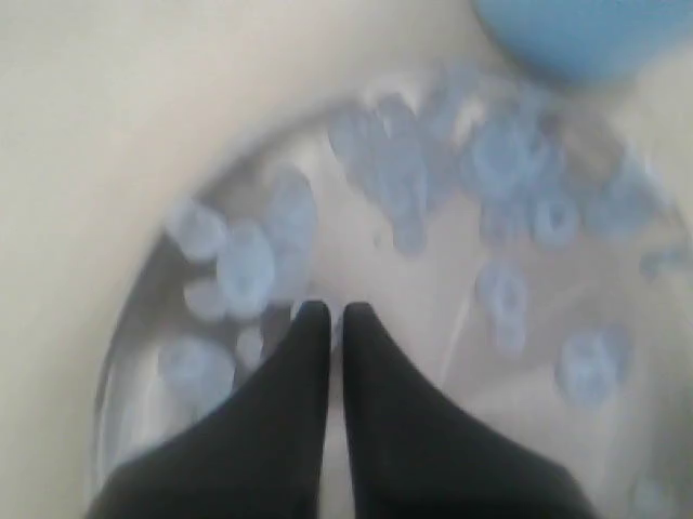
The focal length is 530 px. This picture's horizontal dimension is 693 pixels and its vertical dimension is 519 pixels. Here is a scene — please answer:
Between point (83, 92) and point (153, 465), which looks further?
point (83, 92)

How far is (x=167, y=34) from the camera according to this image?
6.49 inches

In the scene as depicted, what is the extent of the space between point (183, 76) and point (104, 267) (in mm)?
63

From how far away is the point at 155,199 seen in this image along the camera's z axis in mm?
159

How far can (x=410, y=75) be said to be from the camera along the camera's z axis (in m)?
0.177

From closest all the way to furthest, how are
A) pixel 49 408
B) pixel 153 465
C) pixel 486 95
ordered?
pixel 153 465 < pixel 49 408 < pixel 486 95

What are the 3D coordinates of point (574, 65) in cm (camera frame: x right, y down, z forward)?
(7.5, -5.6, 17.6)

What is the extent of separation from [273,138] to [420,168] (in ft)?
0.154

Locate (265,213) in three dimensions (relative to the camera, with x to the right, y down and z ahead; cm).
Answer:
(-2.3, -0.6, 15.5)

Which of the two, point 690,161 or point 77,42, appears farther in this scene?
point 690,161

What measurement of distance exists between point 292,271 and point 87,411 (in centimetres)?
6.6

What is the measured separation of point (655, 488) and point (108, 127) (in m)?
0.204

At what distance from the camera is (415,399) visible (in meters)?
0.080

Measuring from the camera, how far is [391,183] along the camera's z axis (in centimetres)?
16.7

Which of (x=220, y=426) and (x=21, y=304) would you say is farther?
(x=21, y=304)

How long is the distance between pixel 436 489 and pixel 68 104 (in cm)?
15.2

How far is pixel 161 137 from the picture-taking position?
16.3 centimetres

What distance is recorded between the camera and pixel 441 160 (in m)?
0.171

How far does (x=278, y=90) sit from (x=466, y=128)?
0.062 meters

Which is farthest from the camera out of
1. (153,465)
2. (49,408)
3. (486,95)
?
(486,95)

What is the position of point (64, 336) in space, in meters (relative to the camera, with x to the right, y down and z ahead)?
(-0.076, 0.028, 0.147)

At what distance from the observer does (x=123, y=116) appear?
16.1cm

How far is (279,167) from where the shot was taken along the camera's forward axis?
160 mm
